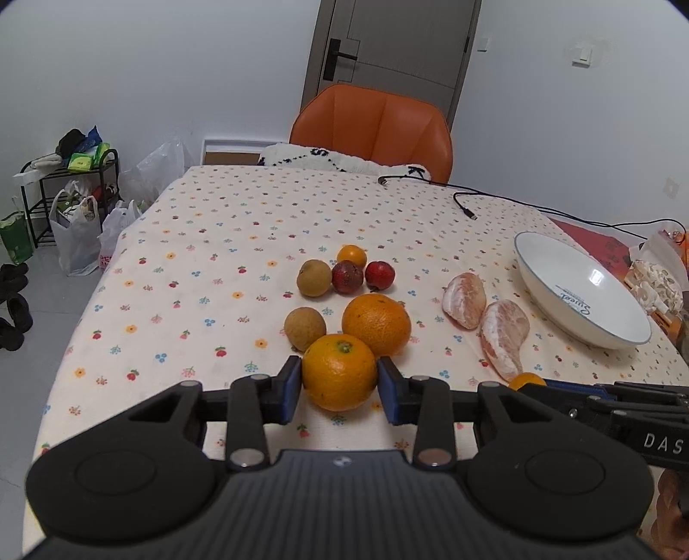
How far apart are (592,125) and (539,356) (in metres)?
1.151

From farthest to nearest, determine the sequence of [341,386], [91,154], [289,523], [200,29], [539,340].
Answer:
[91,154] > [200,29] > [539,340] > [341,386] > [289,523]

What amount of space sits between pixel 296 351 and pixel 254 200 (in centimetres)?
23.8

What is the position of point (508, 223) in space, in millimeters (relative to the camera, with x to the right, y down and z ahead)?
(285, -111, 490)

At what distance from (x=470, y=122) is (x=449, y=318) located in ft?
5.556

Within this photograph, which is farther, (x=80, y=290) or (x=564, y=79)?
(x=80, y=290)

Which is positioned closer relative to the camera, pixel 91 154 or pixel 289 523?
pixel 289 523

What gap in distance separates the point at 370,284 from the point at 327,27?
1626mm

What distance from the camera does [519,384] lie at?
16.8 centimetres

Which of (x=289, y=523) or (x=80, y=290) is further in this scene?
(x=80, y=290)

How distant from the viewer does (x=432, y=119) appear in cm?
84.2

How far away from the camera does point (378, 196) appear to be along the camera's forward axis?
455 mm

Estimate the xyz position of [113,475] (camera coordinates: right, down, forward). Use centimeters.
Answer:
(-4.6, 3.7, 4.3)

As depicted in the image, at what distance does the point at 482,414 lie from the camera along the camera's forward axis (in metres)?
0.088

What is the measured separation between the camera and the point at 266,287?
0.783ft

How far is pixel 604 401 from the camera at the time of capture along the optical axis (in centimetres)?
10.6

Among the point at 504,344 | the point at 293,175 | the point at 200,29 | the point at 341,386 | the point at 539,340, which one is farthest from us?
the point at 200,29

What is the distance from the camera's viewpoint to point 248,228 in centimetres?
30.8

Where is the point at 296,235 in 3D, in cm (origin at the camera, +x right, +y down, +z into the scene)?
(-4.5, -5.2, 31.1)

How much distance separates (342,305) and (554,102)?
1370 mm

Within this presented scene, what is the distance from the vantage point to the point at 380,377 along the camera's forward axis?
0.144 meters

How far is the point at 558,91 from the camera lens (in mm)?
907

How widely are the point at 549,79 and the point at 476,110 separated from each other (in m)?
0.542
